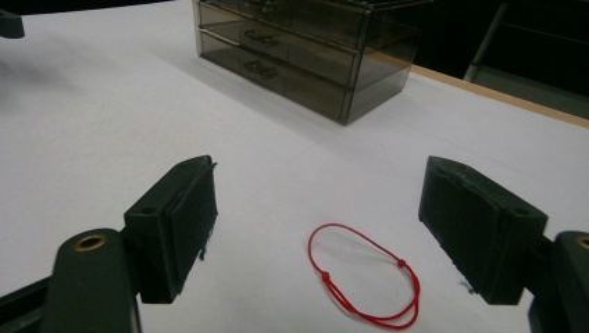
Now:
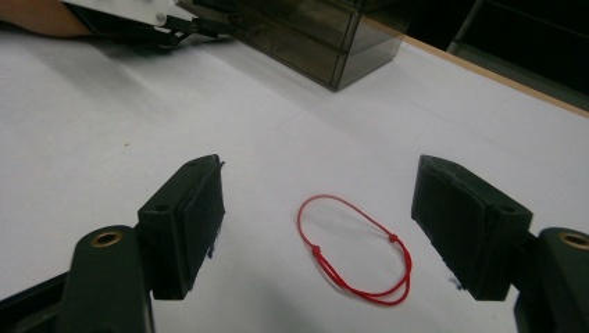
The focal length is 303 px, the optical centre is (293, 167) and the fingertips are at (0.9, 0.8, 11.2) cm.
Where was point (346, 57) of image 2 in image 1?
[352, 93]
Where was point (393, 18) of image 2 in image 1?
[405, 49]
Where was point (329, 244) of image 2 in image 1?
[339, 271]
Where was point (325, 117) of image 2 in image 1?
[335, 150]
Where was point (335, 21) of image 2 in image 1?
[341, 61]
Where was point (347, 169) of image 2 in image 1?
[357, 199]
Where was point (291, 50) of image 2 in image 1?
[302, 90]
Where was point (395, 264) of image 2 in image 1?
[403, 288]
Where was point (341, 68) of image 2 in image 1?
[348, 104]
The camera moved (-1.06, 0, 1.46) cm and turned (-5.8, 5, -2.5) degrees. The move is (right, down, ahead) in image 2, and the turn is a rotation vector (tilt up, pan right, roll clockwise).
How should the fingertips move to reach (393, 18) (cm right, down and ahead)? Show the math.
In image 1: (405, 49)
Lens distortion: small
Without the rotation = (405, 49) rotated by (5.8, -5, 2.5) degrees = (386, 21)
Parallax in x = 386 - 393 = -7 px, too small to triangulate
Depth ~ 28.0 cm
Right of the camera ~ 9.4 cm
Down from the camera ~ -13.9 cm
From the fingertips = (right, down, depth) - fingertips = (9.4, -13.9, 28.0) - (0.9, 0.8, 11.2) = (8.5, -14.7, 16.8) cm
Between the fingers? no
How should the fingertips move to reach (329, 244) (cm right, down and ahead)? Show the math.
In image 1: (339, 271)
Lens distortion: small
Without the rotation = (339, 271) rotated by (5.8, -5, 2.5) degrees = (308, 238)
Parallax in x = 308 - 329 = -21 px
Pixels from centre = 308 - 293 = 15 px
Depth = (focal length * move right - pixels from centre * move ahead) / parallax = (303 * (-1.06) - 15 * 1.46) / (-21) = (-321.18 - 21.9) / (-21) = -343.08 / (-21) = 16.3 cm
Right of the camera = (x - centre x) * depth / focal length = (329 - 293) * 16.3 / 303 = 1.9 cm
Down from the camera = (y - centre y) * depth / focal length = (244 - 167) * 16.3 / 303 = 4.1 cm
From the fingertips = (right, down, depth) - fingertips = (1.9, 4.1, 16.3) - (0.9, 0.8, 11.2) = (1.0, 3.3, 5.1) cm
Between the fingers? no
